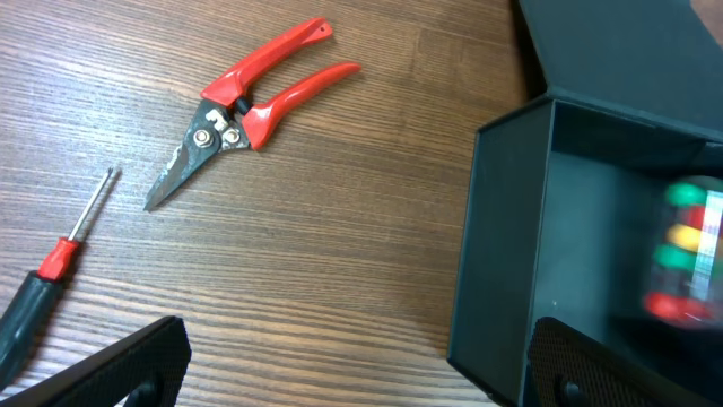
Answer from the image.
Suppose the screwdriver at <31, 305> gets carried past the pliers at <232, 124> to its far side. Would it go right or left across the image?
=> right
Starting above the pliers at <232, 124>, does the gripper need to move left in the image to reach the screwdriver at <31, 305>?
=> yes
If this photo were cropped to just its right half, would most of the box at <581, 157> survive the crop?
=> yes
Which way should the camera pan to bring the box at <581, 157> to the middle of the frame: left or right?
=> right
